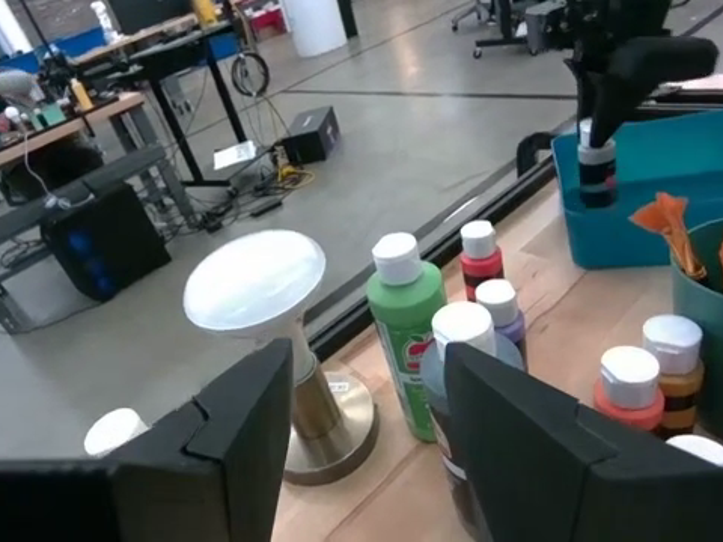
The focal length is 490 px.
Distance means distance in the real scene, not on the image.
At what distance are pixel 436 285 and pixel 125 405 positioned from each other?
1.823 metres

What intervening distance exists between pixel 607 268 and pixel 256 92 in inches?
123.85

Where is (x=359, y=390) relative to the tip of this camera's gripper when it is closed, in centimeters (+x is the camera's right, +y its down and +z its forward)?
(-0.4, 7.9, 29.3)

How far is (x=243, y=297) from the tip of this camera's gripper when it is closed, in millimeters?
192

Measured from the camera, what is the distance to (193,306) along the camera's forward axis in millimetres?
287

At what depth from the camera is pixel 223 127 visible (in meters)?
3.985

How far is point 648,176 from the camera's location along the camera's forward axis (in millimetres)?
533

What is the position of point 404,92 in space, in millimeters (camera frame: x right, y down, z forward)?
(339, -1450, 4004)

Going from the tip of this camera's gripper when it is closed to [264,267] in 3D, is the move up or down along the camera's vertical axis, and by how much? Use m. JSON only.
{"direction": "up", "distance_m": 0.022}

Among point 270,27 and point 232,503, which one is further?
point 270,27

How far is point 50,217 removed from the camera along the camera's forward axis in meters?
2.247

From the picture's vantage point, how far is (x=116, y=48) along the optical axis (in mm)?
2788

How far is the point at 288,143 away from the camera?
3.265 metres

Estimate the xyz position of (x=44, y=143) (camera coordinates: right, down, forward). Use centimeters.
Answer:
(-160.6, -64.6, 234.4)

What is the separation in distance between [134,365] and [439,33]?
15.583ft

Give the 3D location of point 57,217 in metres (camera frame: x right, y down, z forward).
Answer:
(-1.456, -0.257, 2.225)

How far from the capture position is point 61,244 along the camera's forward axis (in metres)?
2.244

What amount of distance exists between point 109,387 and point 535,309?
1904 mm

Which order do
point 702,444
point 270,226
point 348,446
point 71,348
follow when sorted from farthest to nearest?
point 270,226 → point 71,348 → point 348,446 → point 702,444

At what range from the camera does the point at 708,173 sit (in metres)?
0.488

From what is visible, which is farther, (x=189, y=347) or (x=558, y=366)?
(x=189, y=347)

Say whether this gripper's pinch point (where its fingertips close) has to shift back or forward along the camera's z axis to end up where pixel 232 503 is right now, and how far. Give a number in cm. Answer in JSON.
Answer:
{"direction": "back", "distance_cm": 4.8}

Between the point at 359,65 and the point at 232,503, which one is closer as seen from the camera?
the point at 232,503

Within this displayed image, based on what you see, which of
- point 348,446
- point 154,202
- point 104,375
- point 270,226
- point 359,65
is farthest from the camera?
point 359,65

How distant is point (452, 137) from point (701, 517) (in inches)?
124.22

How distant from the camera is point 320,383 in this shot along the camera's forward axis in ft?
1.170

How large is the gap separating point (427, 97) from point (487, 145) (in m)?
1.158
